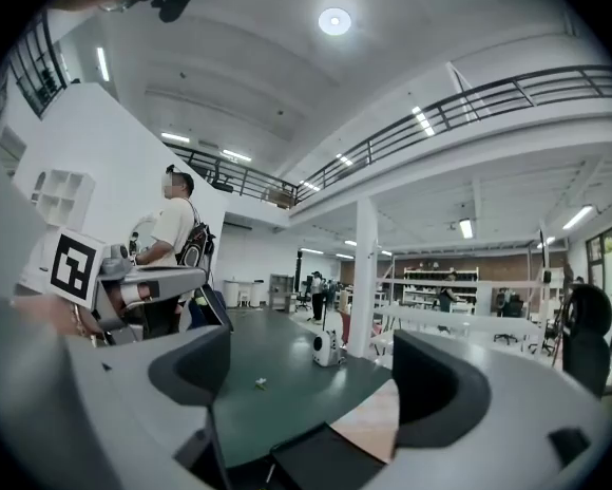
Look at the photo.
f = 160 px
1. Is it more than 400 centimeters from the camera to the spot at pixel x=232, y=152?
yep
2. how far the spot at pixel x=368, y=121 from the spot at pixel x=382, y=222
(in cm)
roughly 371.0 centimeters
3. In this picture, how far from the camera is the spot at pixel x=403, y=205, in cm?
roughly 279.2 centimeters
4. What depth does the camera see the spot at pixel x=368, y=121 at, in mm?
roughly 4470 millimeters
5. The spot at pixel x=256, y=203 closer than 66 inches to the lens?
nope
